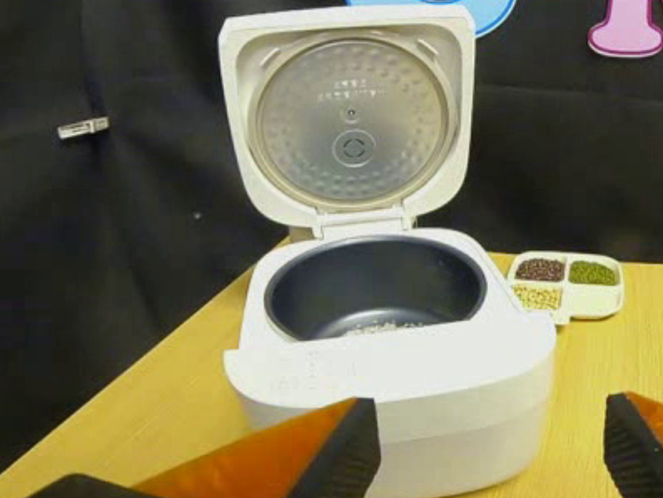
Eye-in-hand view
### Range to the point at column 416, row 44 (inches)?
17.6

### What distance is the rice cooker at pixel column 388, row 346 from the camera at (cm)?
34.3

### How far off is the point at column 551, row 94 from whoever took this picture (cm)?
69.3

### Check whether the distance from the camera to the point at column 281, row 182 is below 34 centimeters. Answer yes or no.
No

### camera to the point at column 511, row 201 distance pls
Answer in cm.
80.3

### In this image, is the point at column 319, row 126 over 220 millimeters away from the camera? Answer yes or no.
Yes

